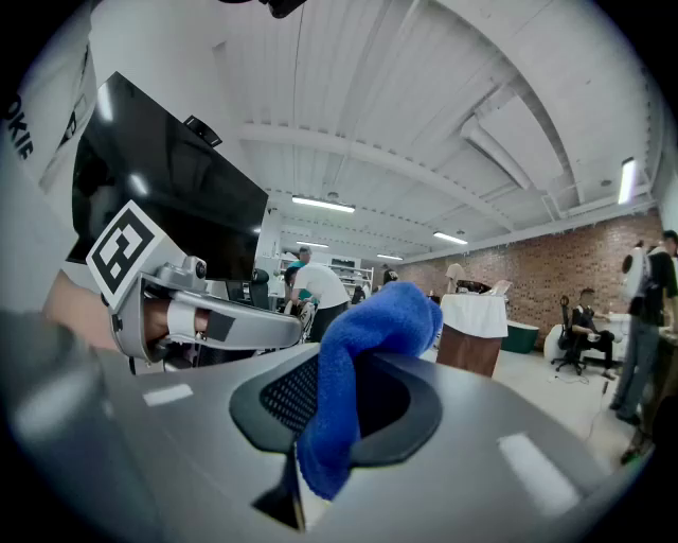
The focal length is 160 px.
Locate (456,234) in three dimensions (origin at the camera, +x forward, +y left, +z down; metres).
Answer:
(3.662, -3.078, -0.824)

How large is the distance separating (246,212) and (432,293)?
5.79 meters

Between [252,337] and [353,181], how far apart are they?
3123mm

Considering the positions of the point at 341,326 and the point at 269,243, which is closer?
the point at 341,326

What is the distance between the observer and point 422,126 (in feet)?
4.63

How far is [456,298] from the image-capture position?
0.89m

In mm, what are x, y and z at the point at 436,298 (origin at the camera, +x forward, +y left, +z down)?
(4819, -3243, 1096)

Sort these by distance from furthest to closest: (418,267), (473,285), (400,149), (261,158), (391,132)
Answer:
(418,267) > (261,158) > (400,149) > (391,132) > (473,285)

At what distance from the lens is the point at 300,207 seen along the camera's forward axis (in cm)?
393.9

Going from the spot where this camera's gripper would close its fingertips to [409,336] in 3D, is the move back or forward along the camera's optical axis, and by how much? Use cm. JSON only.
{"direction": "back", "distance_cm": 2.2}

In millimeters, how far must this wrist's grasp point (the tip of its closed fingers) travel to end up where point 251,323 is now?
61

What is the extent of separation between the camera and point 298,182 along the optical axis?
9.535 feet

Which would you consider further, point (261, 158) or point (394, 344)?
point (261, 158)

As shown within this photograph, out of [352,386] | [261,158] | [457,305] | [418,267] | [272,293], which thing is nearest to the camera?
[352,386]

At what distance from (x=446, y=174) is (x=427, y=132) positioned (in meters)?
0.92

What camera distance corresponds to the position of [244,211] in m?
0.99

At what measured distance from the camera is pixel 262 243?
3666 millimetres

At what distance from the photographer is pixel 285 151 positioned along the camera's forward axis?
2090 millimetres

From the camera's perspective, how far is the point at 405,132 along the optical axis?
1.55 metres

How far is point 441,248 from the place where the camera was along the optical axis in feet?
17.03

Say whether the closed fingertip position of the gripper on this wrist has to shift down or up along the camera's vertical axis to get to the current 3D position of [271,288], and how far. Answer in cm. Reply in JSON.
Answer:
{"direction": "down", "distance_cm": 39.0}

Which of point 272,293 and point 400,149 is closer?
point 400,149

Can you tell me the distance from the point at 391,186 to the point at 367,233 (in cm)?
246.4

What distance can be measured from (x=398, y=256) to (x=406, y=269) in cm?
113.0

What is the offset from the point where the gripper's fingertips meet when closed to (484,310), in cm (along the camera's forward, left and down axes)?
(62.7, -86.0, 20.9)

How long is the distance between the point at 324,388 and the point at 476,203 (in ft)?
12.11

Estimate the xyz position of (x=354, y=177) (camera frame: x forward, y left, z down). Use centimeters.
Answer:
(263.5, -25.2, -157.9)
